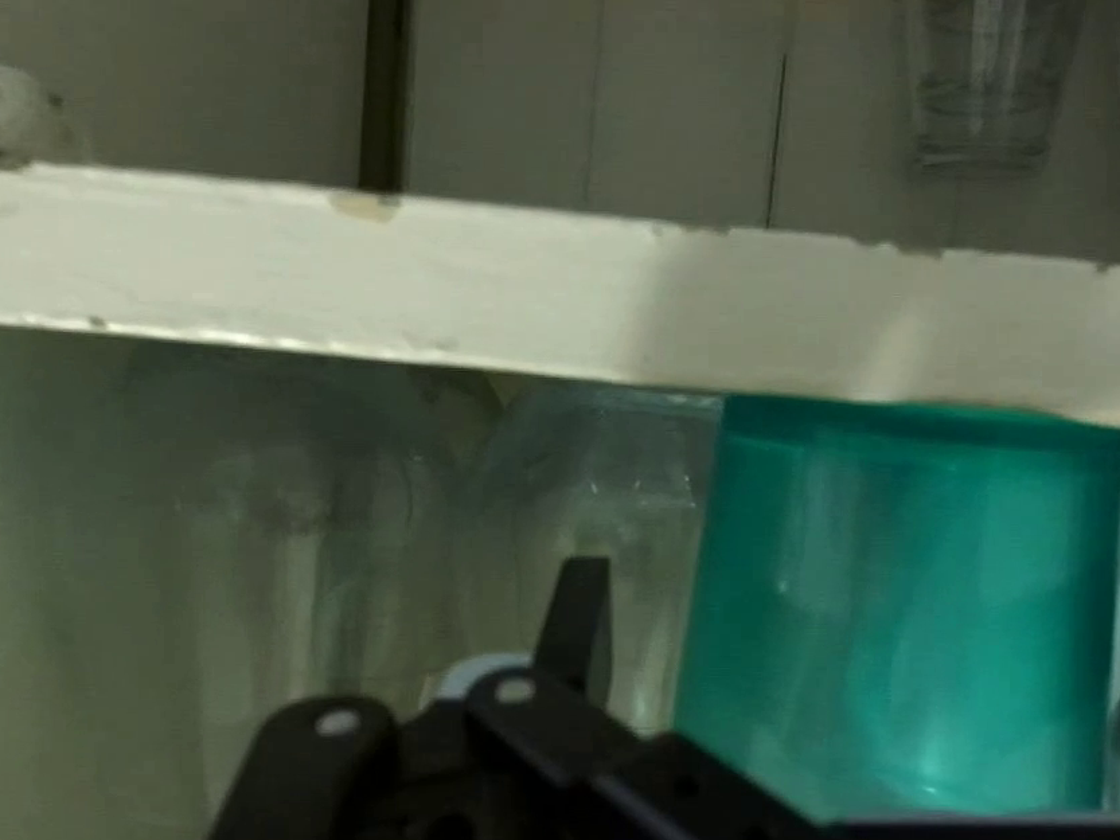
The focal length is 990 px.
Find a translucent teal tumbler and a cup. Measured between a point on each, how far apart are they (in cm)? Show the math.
Translucent teal tumbler: pixel (900, 649), depth ~ 14.5 cm
Cup: pixel (990, 45), depth ~ 39.7 cm
Offset across the image ~ 22.2 cm
Depth offset = 39.7 - 14.5 = 25.2 cm
Total distance = sqrt(offset across the image**2 + depth offset**2) = sqrt(22.2**2 + 25.2**2) = 33.6 cm
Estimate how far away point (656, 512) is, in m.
0.221
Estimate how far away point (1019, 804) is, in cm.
14.6
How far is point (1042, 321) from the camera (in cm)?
13.2
